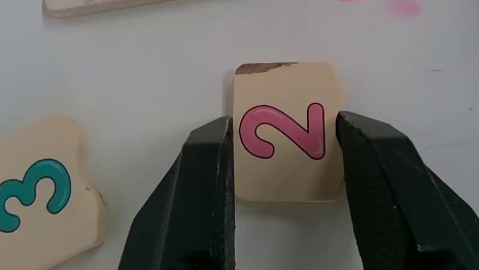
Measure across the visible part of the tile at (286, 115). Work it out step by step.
Physical size ≈ 3.4 cm
Edges: (286, 63), (288, 201)
Size in pixels = √((288 - 286)² + (201 - 63)²) = 138 px
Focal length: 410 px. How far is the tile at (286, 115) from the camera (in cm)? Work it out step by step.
Depth = focal length · physical size / size in pixels = 410 · 3.4 / 138 = 10.1 cm
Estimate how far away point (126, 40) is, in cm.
11.4
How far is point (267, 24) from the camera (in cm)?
11.4
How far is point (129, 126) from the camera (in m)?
0.106
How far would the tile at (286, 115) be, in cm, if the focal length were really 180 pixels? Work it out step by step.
Depth = focal length · physical size / size in pixels = 180 · 3.4 / 138 = 4.4 cm
